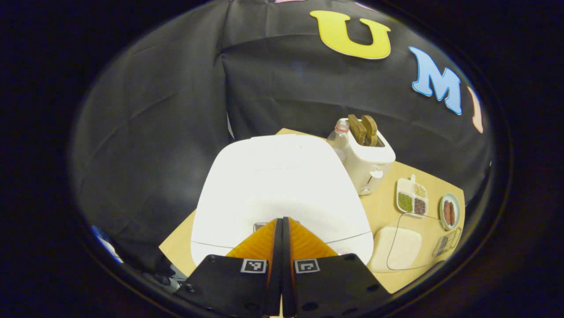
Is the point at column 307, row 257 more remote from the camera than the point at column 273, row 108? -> No
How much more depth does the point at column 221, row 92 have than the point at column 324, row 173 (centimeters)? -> 42.7 centimeters
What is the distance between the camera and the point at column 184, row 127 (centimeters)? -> 55.9 centimeters
